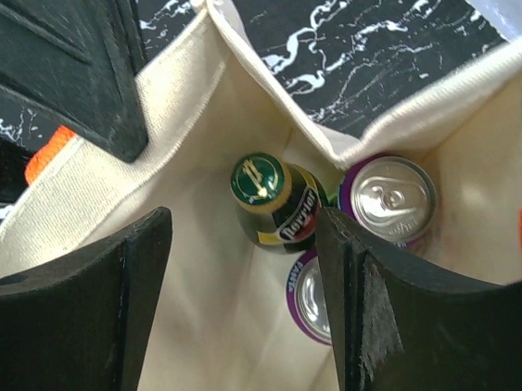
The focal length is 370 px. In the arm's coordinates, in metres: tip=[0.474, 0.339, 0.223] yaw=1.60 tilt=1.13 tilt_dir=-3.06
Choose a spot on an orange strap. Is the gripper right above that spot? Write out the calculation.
Orange strap: pixel (62, 135)
Spot straight below the gripper: (274, 242)
Offset right in the image ≈ -0.061 m
Offset up in the image ≈ 0.024 m
Image right, in the arm's axes = (cos(yaw), sin(yaw)) = (cos(1.60), sin(1.60)) = (-0.029, 1.000)
Image up, in the arm's axes = (-sin(yaw), cos(yaw)) = (-1.000, -0.029)
Move = offset right * image right + offset up * image up = -0.061 * (-0.029, 1.000) + 0.024 * (-1.000, -0.029) = (-0.022, -0.062) m
New position = tip + move = (0.474, 0.339) + (-0.022, -0.062) = (0.452, 0.277) m
Distance to move = sqrt((-0.022)^2 + (-0.062)^2) = 0.066 m
Lined up (within 0.02 m)? 0.066 >= 0.02, so no
